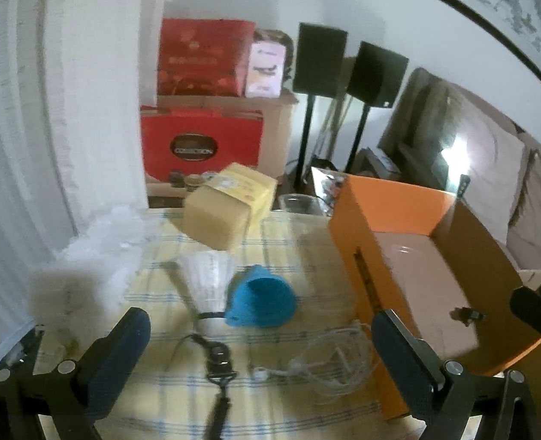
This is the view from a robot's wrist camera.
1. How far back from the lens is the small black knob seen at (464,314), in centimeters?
29.9
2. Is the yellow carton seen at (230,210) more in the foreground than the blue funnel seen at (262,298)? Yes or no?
no
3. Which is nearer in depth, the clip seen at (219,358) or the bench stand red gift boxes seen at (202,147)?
clip
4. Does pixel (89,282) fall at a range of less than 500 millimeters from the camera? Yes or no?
yes
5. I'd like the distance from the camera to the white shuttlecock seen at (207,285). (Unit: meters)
0.246
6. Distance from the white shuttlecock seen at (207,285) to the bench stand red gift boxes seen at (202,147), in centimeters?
45.2
